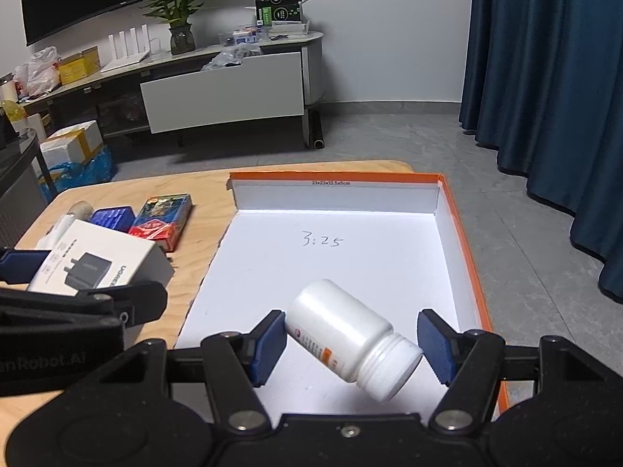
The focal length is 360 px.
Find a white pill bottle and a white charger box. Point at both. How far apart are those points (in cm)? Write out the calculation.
White pill bottle: at (357, 344), depth ≈ 11.9 cm
White charger box: at (90, 256), depth ≈ 13.8 cm
Difference across the image ≈ 13.1 cm
Depth difference = 13.8 - 11.9 = 1.9 cm
Straight-line distance = √(difference across the image² + depth difference²) = √(13.1² + 1.9²) = 13.2 cm
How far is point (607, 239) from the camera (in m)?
0.787
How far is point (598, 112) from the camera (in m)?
0.783
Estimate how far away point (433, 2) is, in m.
1.288
